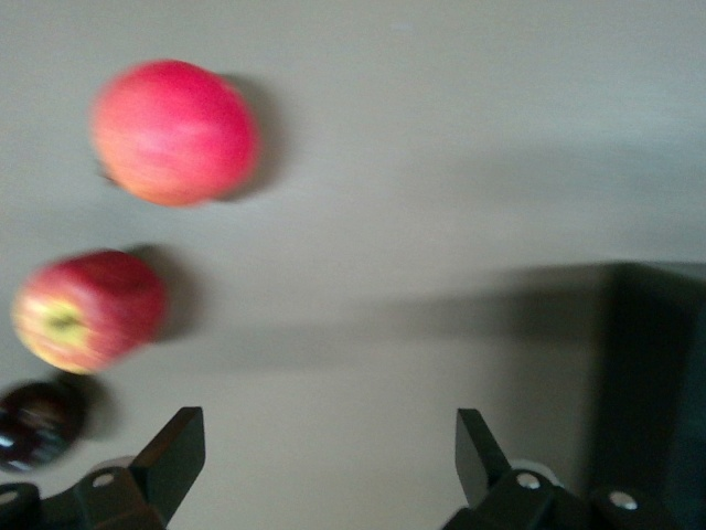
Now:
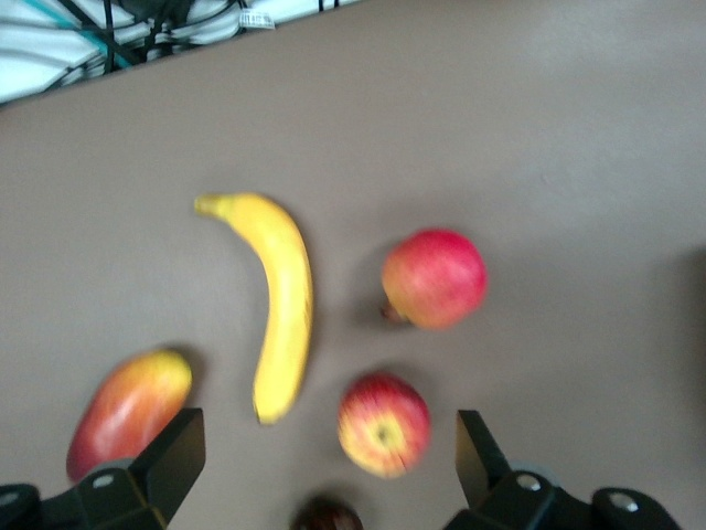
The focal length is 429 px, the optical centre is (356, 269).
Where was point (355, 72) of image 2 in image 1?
out of view
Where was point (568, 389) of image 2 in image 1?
[378, 337]
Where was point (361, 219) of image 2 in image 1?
[135, 40]
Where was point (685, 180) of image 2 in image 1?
[640, 66]
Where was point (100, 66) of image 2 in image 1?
out of view
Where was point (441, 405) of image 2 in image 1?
[211, 315]
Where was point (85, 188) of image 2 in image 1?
out of view
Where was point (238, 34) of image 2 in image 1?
out of view
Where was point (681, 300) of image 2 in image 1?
[573, 257]
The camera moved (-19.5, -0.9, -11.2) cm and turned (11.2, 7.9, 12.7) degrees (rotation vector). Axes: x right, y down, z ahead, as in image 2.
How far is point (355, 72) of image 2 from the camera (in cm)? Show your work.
Match in image 1: out of view, so can't triangulate
Estimated depth ≈ 36.2 cm
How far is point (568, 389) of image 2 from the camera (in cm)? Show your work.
Match in image 1: (378, 337)
Lens distortion: small
With the camera's turn undone = (378, 337) rotated by (-11.2, -7.9, -12.7) degrees = (343, 426)
Shift in x = 343 − 568 = -225 px
Pixels from centre = 343 − 356 = -13 px
Depth = (focal length × move right − pixels from centre × move ahead) ÷ shift = (429 × (-19.5) − (-13) × (-11.2)) ÷ (-225) = (-8365.5 − 145.6) ÷ (-225) = -8511.1 ÷ (-225) = 37.8 cm
